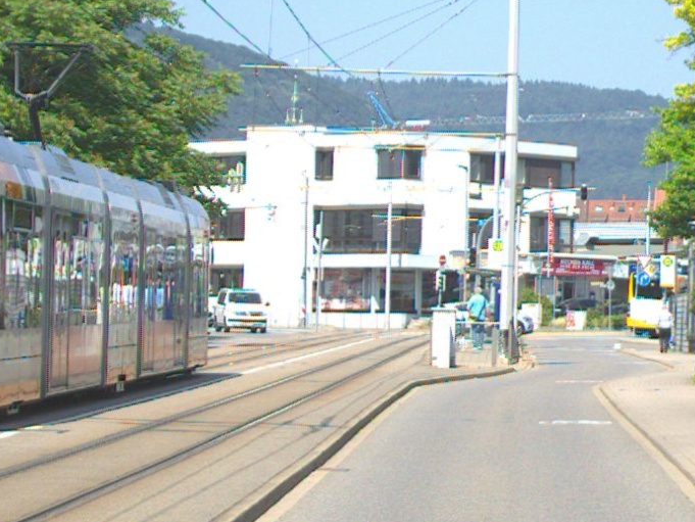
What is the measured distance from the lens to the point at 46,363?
39.4 m

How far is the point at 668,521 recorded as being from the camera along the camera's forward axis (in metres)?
25.1

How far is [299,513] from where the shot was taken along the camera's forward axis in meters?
25.5

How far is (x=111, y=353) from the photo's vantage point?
45.2 meters
